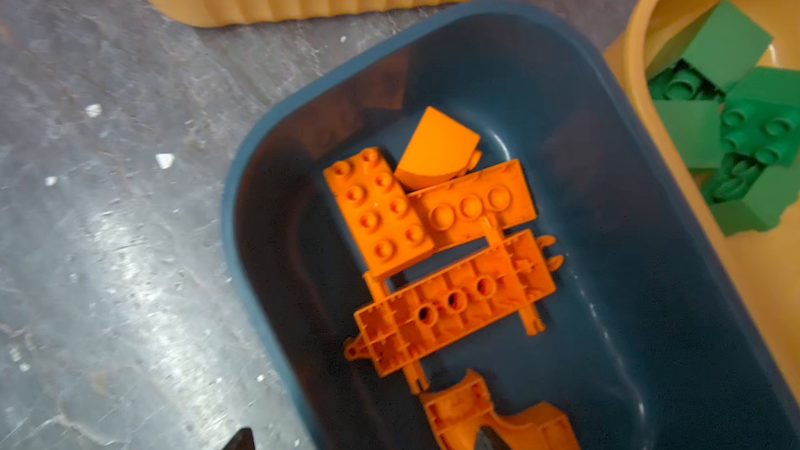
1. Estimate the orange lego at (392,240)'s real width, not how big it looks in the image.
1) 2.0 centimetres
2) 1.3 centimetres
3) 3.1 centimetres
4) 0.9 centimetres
3
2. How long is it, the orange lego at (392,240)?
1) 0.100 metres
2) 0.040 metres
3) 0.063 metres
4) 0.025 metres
3
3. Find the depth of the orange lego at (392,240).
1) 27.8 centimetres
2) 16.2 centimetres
2
